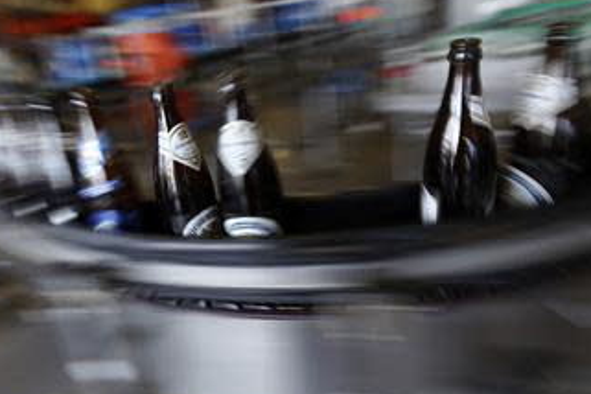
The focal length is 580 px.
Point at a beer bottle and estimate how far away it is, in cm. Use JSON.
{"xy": [461, 144], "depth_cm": 72.7}
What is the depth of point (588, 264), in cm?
48.4
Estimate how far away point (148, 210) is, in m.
0.790
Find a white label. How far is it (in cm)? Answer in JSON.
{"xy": [544, 104], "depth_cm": 74.7}
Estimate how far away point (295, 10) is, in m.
1.045
